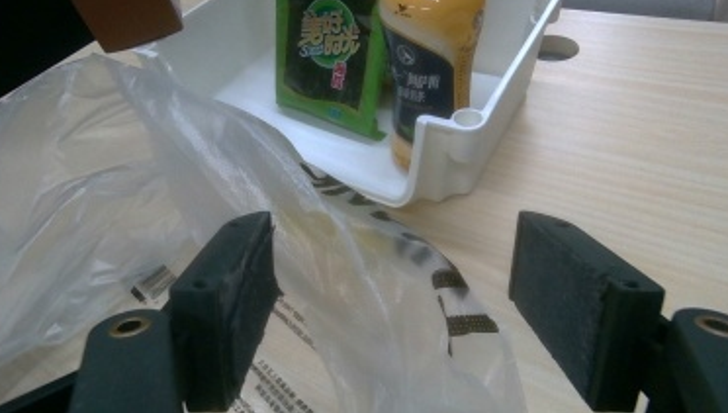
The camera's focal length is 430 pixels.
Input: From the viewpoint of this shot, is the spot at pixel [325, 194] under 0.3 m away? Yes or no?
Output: yes
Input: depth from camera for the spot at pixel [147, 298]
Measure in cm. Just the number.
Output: 27.6
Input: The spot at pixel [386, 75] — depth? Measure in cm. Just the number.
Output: 36.4
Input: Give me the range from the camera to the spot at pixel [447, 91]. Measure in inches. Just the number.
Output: 10.3
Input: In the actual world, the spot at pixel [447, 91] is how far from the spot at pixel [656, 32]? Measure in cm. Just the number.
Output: 29.0
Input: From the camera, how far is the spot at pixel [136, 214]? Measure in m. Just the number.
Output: 0.268
